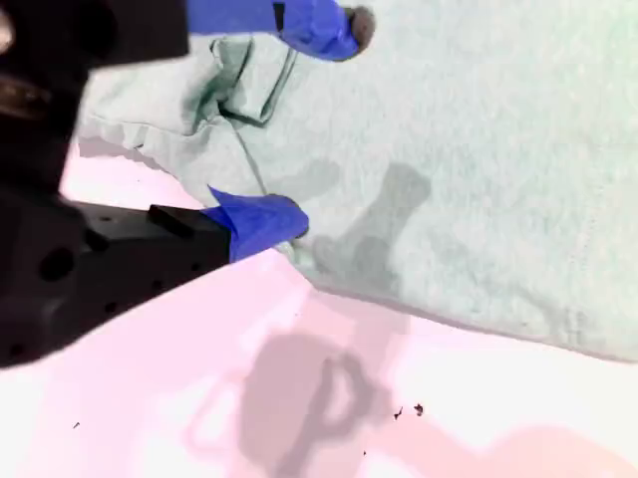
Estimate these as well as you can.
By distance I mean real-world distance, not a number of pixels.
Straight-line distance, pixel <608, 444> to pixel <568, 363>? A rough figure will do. Approx. 2 cm
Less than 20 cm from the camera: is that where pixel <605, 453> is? Yes
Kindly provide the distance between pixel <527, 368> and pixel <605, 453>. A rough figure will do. Approx. 2 cm
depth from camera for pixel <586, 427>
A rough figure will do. Approx. 9 cm
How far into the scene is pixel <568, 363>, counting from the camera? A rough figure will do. Approx. 9 cm
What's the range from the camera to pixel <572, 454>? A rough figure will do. Approx. 9 cm
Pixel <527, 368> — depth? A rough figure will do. Approx. 10 cm
